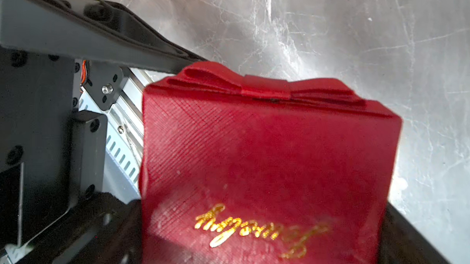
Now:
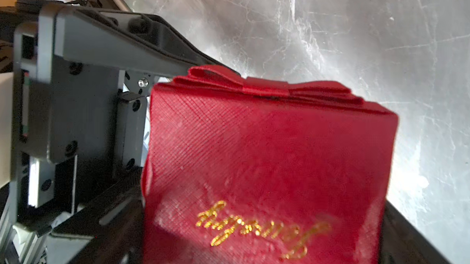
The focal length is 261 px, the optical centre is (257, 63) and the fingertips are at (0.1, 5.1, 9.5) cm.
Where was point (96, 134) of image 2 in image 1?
[47, 152]
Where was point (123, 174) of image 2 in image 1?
[81, 203]
